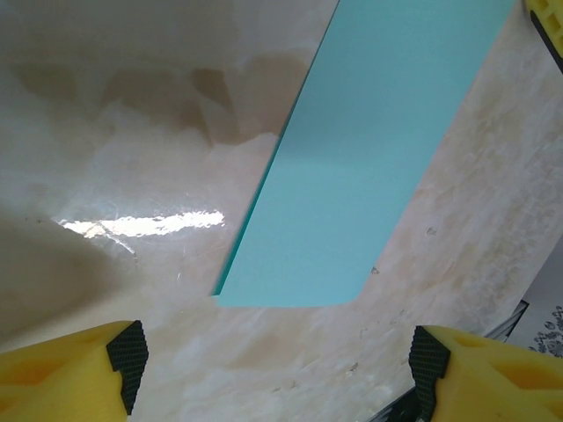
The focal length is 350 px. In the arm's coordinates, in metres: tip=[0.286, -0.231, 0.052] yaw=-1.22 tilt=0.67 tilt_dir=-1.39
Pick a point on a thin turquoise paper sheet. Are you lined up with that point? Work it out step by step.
Thin turquoise paper sheet: at (398, 63)
Spot straight below the gripper: (209, 265)
Gap right in the image: about 0.084 m
Gap up in the image: about 0.058 m
Image right, in the arm's axes = (cos(yaw), sin(yaw)) = (cos(-1.22), sin(-1.22)) = (0.344, -0.939)
Image up, in the arm's axes = (-sin(yaw), cos(yaw)) = (0.939, 0.344)
Move = gap right * image right + gap up * image up = 0.084 * (0.344, -0.939) + 0.058 * (0.939, 0.344) = (0.083, -0.059) m
Target = tip + move = (0.286, -0.231) + (0.083, -0.059) = (0.369, -0.290) m
Distance to move = sqrt(0.083^2 + (-0.059)^2) = 0.102 m
Lined up (within 0.02 m)? 0.102 >= 0.02, so no
